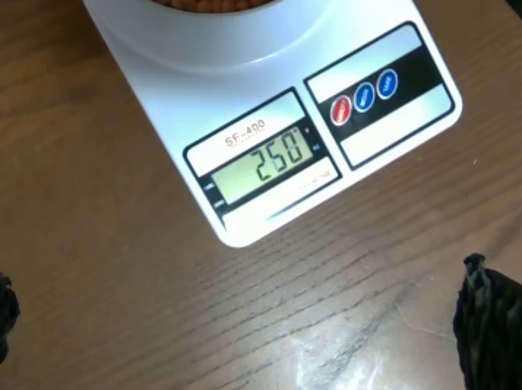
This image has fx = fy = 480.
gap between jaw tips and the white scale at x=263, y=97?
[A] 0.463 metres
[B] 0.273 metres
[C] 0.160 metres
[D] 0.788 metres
C
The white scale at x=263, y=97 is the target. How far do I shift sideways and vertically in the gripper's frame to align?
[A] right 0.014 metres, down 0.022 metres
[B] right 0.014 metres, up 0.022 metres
A
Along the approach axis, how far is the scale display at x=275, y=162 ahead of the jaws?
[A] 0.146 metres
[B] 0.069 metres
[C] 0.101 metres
A
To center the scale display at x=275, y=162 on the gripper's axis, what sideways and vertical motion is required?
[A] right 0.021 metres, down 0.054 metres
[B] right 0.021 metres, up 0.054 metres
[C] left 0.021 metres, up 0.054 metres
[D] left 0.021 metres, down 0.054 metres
A
